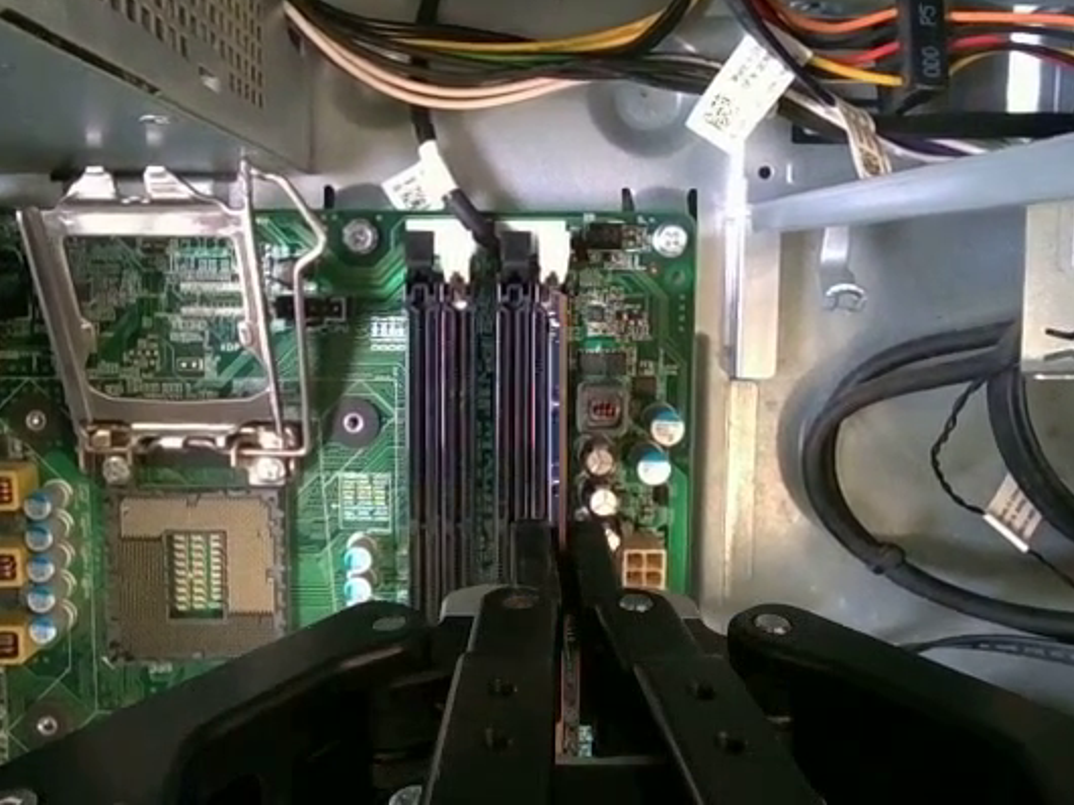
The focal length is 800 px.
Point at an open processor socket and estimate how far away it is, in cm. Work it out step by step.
Position in the image: (191, 570)
Edges: (110, 575), (280, 575)
Apparent size = 280 − 110 = 170 px
True size ≈ 4.0 cm
Depth = focal length × true size ÷ apparent size = 800 × 4.0 ÷ 170 = 18.8 cm
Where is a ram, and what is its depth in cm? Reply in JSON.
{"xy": [552, 441], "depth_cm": 17.7}
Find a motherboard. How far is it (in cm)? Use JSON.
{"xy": [361, 441], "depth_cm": 18.9}
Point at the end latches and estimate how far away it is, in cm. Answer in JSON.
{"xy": [525, 252], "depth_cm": 16.7}
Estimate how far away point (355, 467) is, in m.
0.190
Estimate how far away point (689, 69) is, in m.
0.181
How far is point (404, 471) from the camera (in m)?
0.190
